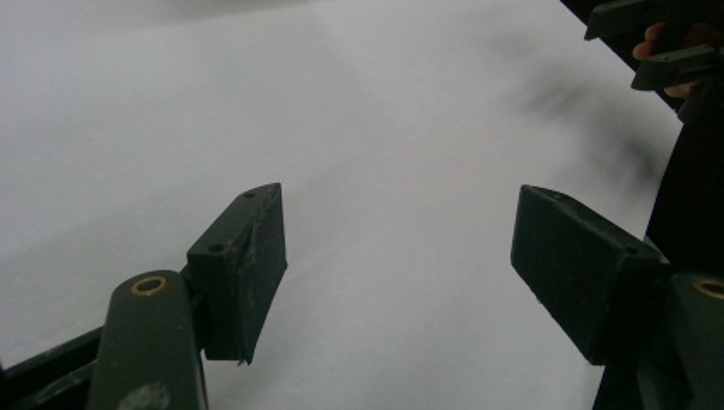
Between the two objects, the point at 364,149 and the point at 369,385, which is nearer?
the point at 369,385

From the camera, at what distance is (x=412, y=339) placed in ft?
0.555

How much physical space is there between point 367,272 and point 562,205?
4.08 inches

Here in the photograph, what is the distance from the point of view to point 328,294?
16.2cm

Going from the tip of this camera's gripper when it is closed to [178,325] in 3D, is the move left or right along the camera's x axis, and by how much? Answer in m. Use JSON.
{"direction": "left", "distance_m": 0.039}

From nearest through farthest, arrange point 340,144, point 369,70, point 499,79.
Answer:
point 340,144 < point 369,70 < point 499,79

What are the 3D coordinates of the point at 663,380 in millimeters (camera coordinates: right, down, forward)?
(50, 29, 62)

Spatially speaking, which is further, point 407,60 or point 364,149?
point 407,60

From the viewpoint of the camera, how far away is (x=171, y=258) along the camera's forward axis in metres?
0.140

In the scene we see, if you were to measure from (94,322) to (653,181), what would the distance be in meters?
0.434

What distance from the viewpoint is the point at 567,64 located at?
0.394 m

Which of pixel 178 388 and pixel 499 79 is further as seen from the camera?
pixel 499 79

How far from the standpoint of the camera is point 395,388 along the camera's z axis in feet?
0.509

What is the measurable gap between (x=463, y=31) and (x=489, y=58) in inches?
1.34

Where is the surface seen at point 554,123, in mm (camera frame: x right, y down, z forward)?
(169, -72, 324)

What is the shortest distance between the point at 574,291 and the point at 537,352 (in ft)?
0.461

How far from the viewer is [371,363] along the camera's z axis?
0.156 metres

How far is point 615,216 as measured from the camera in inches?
11.59

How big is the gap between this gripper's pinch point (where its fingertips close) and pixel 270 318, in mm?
72

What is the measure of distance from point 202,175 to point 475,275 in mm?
148

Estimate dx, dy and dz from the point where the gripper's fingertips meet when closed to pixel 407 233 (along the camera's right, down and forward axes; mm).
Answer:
(14, 13, 85)

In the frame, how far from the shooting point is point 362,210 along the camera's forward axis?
0.191 meters

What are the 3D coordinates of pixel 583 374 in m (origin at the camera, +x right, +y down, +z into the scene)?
(0.124, 0.095, 0.206)

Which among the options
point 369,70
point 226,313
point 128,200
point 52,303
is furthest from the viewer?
point 369,70

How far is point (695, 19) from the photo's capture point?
274 mm

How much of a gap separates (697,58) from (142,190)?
32.6 cm

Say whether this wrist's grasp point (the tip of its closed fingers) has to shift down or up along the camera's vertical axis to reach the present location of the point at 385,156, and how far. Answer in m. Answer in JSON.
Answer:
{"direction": "up", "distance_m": 0.030}
